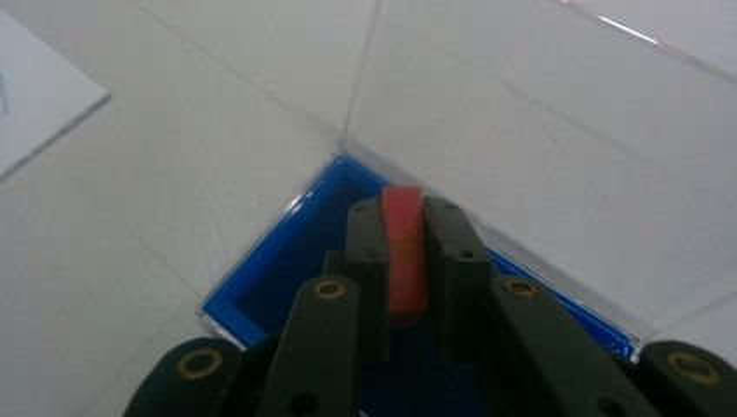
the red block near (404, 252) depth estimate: 96mm
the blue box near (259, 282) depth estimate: 140mm
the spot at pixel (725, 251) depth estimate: 166mm
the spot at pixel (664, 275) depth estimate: 161mm
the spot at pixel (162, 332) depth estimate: 147mm
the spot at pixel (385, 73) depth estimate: 202mm
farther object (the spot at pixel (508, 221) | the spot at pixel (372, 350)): the spot at pixel (508, 221)
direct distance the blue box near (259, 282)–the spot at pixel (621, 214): 161mm
